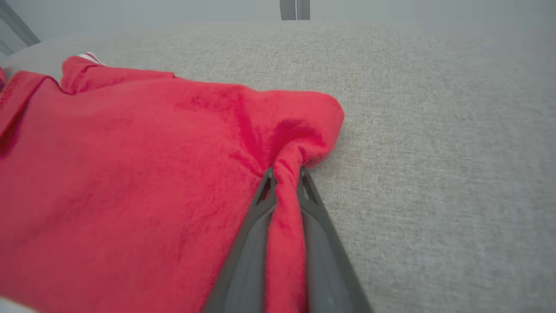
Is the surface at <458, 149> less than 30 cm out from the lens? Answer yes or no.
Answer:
yes
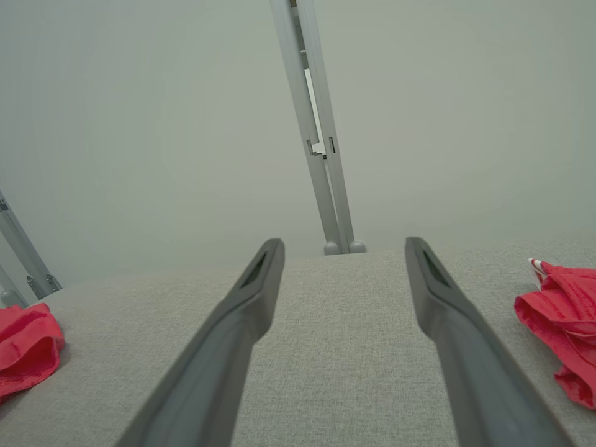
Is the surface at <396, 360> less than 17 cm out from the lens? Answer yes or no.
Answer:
no
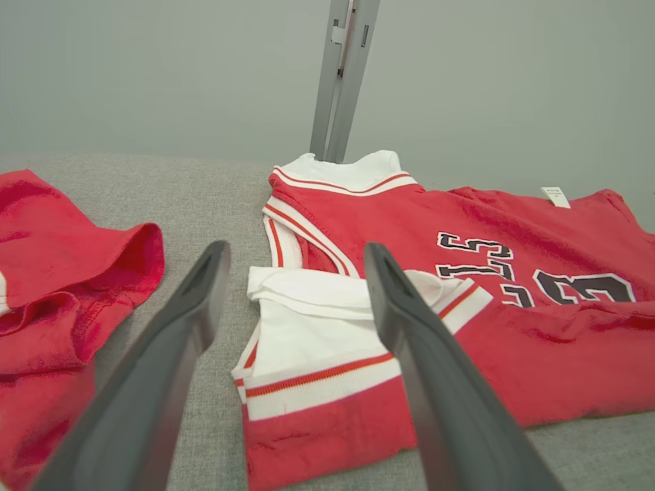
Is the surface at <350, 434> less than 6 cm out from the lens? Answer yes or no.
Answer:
no
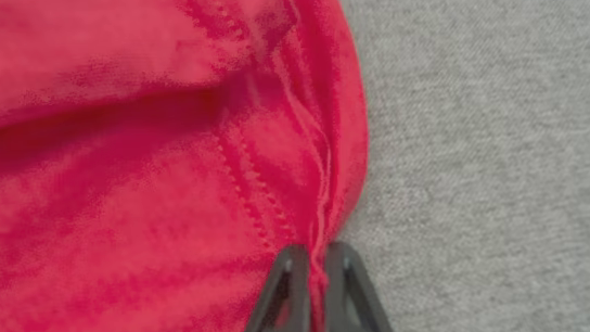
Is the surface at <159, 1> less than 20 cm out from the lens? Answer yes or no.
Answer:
yes
